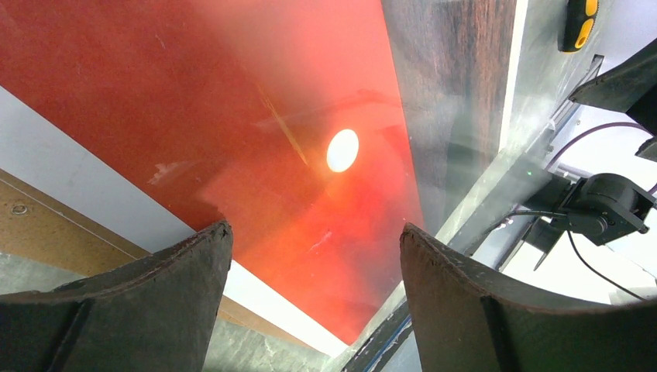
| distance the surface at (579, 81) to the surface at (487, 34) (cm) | 43.0 |
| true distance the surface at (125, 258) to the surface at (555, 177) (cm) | 55.9 |
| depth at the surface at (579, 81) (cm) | 54.3 |
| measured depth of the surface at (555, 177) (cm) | 49.5 |
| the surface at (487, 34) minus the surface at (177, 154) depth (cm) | 12.2 |
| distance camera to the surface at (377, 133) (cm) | 19.9 |
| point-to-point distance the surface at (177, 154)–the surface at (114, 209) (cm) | 2.7 |
